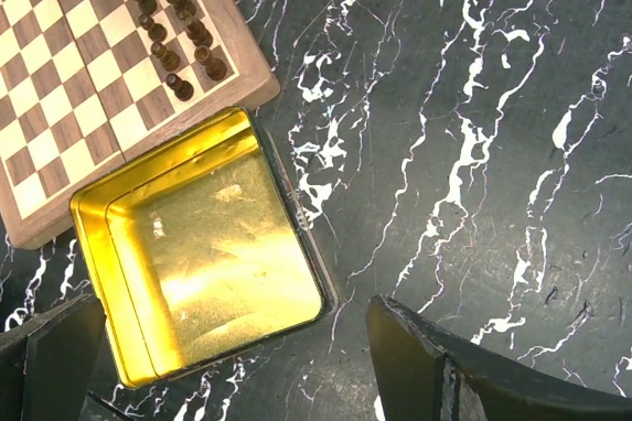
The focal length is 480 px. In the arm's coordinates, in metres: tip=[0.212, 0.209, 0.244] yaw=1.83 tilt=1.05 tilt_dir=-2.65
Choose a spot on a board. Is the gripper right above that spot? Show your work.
Board: at (85, 109)
Going straight down, the gripper lands at: (352, 308)
Error right in the picture ~ -0.228 m
Error up in the picture ~ 0.181 m
Picture right, in the arm's axes = (cos(yaw), sin(yaw)) = (cos(1.83), sin(1.83)) = (-0.256, 0.967)
Picture up, in the arm's axes = (-sin(yaw), cos(yaw)) = (-0.967, -0.256)
Move = error right * picture right + error up * picture up = -0.228 * (-0.256, 0.967) + 0.181 * (-0.967, -0.256) = (-0.117, -0.267) m
Goal = tip + move = (0.212, 0.209) + (-0.117, -0.267) = (0.095, -0.058) m
Length of the move = sqrt((-0.117)**2 + (-0.267)**2) = 0.292 m
Lined up (within 0.02 m)? 0.292 >= 0.02, so no
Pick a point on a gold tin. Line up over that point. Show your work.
Gold tin: at (202, 271)
Going straight down, the gripper lands at: (352, 308)
Error right in the picture ~ -0.125 m
Error up in the picture ~ 0.032 m
Picture right, in the arm's axes = (cos(yaw), sin(yaw)) = (cos(1.83), sin(1.83)) = (-0.256, 0.967)
Picture up, in the arm's axes = (-sin(yaw), cos(yaw)) = (-0.967, -0.256)
Move = error right * picture right + error up * picture up = -0.125 * (-0.256, 0.967) + 0.032 * (-0.967, -0.256) = (0.001, -0.129) m
Goal = tip + move = (0.212, 0.209) + (0.001, -0.129) = (0.213, 0.080) m
Length of the move = sqrt(0.001**2 + (-0.129)**2) = 0.129 m
Lined up already (within 0.02 m)? 0.129 >= 0.02, so no
